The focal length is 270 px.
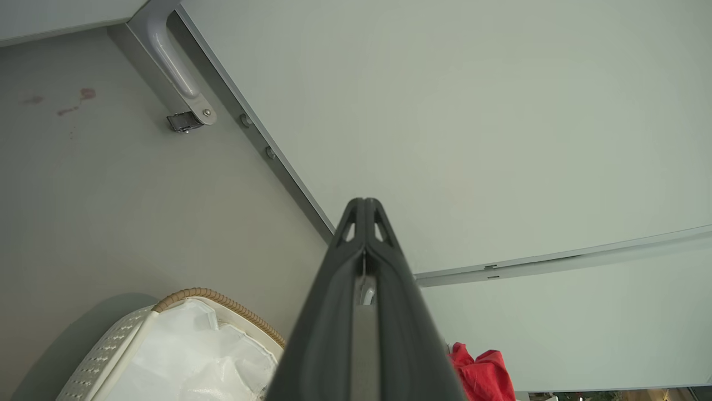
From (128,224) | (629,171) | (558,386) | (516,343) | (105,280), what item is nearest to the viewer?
(105,280)

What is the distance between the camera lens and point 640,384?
40.87 inches

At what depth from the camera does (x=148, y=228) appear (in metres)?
0.444

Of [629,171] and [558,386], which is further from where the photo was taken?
[558,386]

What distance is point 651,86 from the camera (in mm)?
453

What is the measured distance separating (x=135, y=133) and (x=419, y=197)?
0.615 metres

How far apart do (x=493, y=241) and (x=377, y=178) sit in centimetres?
37.4

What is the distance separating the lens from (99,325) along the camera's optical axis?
352 mm

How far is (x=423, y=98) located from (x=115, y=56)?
1.905 feet

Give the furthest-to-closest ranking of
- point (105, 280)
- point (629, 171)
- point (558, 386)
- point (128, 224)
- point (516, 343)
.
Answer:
point (558, 386), point (516, 343), point (629, 171), point (128, 224), point (105, 280)

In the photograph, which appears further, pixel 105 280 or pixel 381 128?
pixel 381 128

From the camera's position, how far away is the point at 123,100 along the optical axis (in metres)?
0.461

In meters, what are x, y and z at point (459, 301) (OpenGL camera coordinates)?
(0.357, -0.383, -0.928)

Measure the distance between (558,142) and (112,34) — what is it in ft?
2.920

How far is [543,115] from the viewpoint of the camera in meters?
0.525

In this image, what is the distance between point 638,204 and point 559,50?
43.9 cm

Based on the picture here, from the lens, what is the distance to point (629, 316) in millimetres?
827

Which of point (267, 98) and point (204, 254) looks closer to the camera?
point (204, 254)

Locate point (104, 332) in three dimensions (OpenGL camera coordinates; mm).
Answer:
(-351, -197, -354)

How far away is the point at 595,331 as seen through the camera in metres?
0.897

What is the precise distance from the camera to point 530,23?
438 millimetres

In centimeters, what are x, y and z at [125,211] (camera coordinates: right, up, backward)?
(-37.2, -3.3, -42.1)

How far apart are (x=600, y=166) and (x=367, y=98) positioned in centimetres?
52.1
